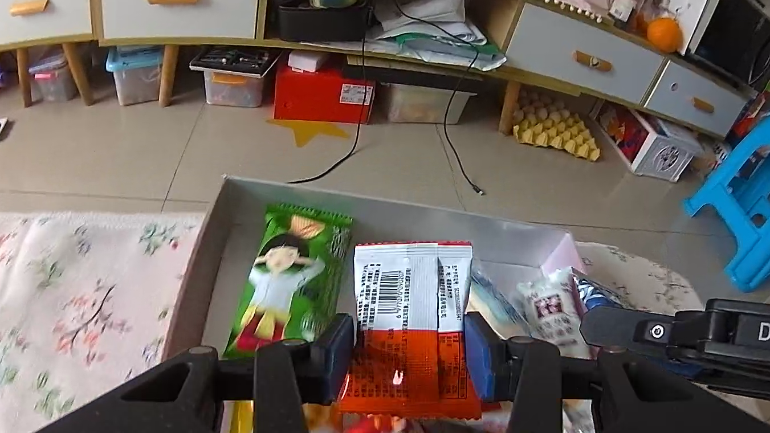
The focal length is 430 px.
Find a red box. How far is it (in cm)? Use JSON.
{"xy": [325, 94], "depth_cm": 90.4}
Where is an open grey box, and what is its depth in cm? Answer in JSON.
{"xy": [320, 203], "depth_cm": 26.8}
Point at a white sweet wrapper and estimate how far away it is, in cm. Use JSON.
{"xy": [548, 311], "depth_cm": 26.2}
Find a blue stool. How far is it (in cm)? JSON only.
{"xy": [764, 203], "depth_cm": 109.7}
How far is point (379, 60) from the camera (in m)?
0.88
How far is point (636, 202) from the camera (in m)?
1.08
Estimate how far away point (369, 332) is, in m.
0.15
